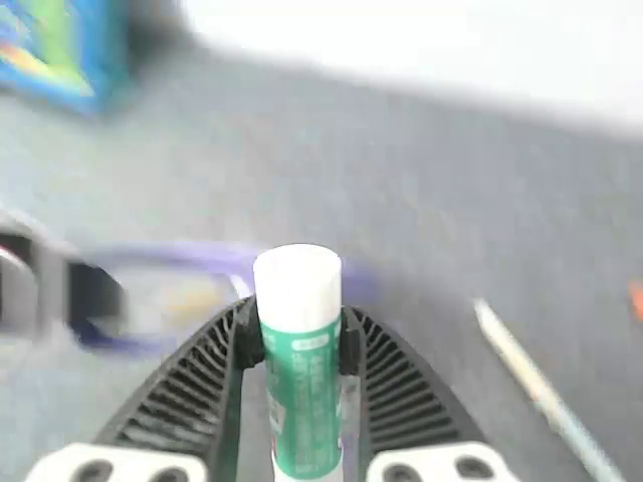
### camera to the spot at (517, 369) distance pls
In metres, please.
0.32 m

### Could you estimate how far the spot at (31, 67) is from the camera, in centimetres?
59 cm

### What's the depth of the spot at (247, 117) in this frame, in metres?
0.56 m

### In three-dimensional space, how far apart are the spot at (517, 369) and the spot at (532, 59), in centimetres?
29 cm

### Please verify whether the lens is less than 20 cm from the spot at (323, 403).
Yes

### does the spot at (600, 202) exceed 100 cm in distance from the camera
No

